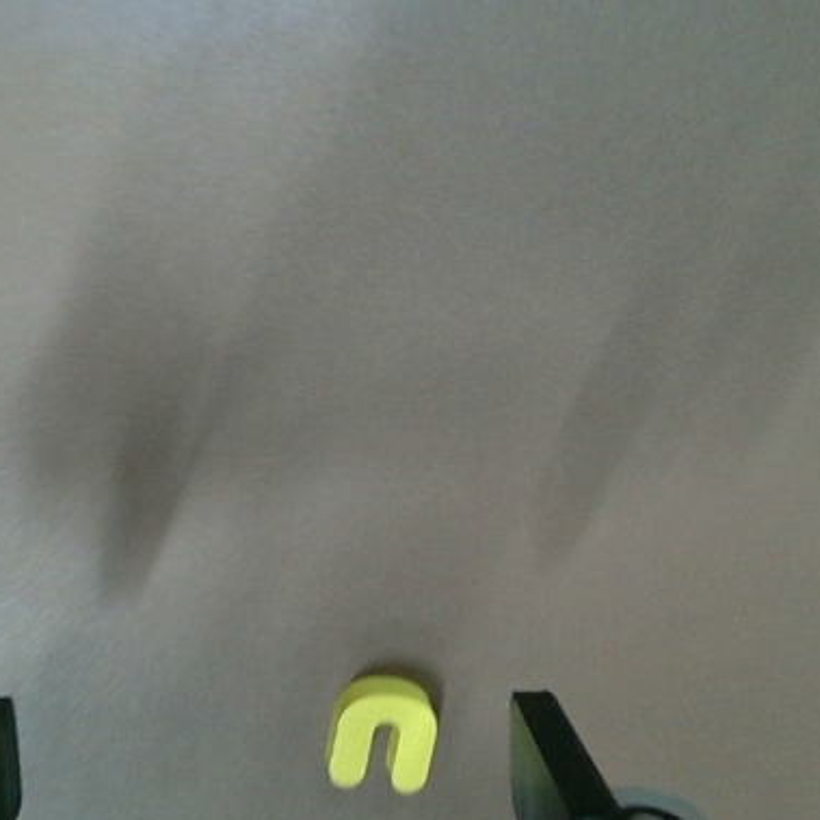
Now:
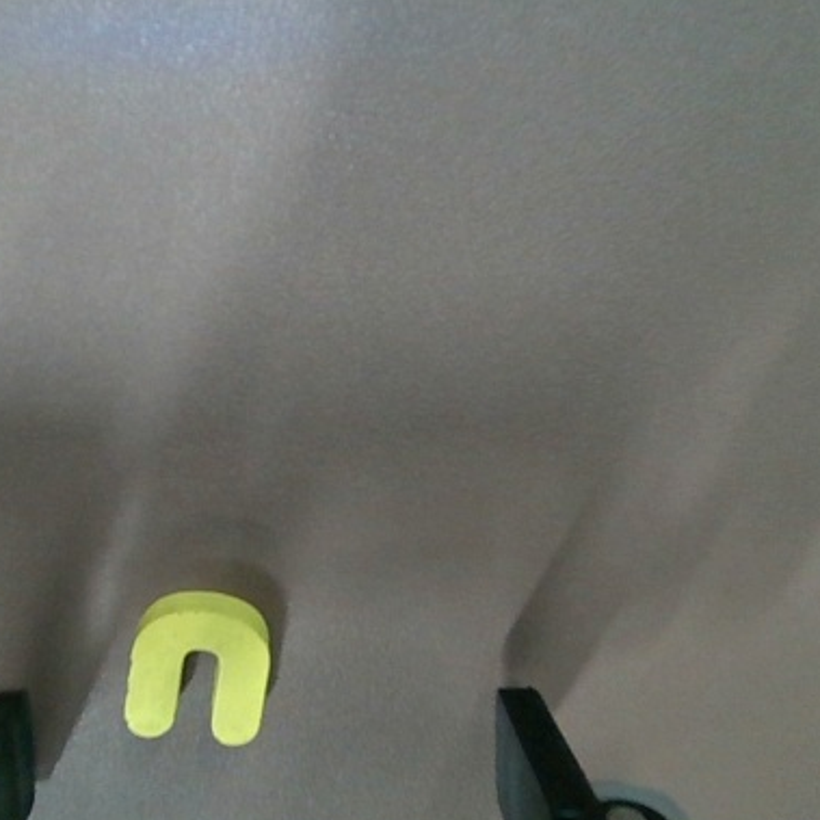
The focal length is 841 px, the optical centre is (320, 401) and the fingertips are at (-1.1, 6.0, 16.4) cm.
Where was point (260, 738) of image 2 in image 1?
[428, 787]
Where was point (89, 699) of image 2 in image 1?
[297, 758]
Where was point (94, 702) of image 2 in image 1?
[300, 759]
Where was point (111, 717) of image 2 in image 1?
[312, 771]
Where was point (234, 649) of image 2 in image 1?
[411, 721]
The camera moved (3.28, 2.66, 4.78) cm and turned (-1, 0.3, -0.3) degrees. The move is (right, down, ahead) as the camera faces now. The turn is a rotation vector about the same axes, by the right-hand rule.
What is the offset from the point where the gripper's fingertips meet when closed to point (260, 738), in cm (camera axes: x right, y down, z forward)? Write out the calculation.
Match in image 1: (428, 787)
Lens distortion: small
Corrected for the turn = (428, 787) rotated by (1, -0.3, 0.3) degrees = (421, 770)
Parallax in x = 421 − 260 = 161 px
Pixels from centre = 421 − 320 = 101 px
Depth = (focal length × move right − pixels from centre × move ahead) / parallax = (841 × 3.28 − 101 × 4.78) / 161 = (2758.48 − 482.78) / 161 = 2275.7 / 161 = 14.1 cm
Right of the camera = (x − centre x) × depth / focal length = (260 − 320) × 14.1 / 841 = -1.0 cm
Down from the camera = (y − centre y) × depth / focal length = (738 − 401) × 14.1 / 841 = 5.7 cm
From the fingertips = (right, down, depth) − fingertips = (-1.0, 5.7, 14.1) − (-1.1, 6.0, 16.4) = (0.1, -0.3, -2.3) cm
Would the fingertips close on that exact spot? yes
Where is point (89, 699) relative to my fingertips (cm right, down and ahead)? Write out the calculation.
Match in image 1: (297, 758)
Lens distortion: small
Corrected for the turn = (297, 758) rotated by (1, -0.3, 0.3) degrees = (291, 741)
Parallax in x = 291 − 89 = 202 px
Pixels from centre = 291 − 320 = -29 px
Depth = (focal length × move right − pixels from centre × move ahead) / parallax = (841 × 3.28 − (-29) × 4.78) / 202 = (2758.48 − (-138.62)) / 202 = 2897.1 / 202 = 14.3 cm
Right of the camera = (x − centre x) × depth / focal length = (89 − 320) × 14.3 / 841 = -3.9 cm
Down from the camera = (y − centre y) × depth / focal length = (699 − 401) × 14.3 / 841 = 5.1 cm
From the fingertips = (right, down, depth) − fingertips = (-3.9, 5.1, 14.3) − (-1.1, 6.0, 16.4) = (-2.8, -0.9, -2.1) cm
Would the fingertips close on that exact spot? maybe
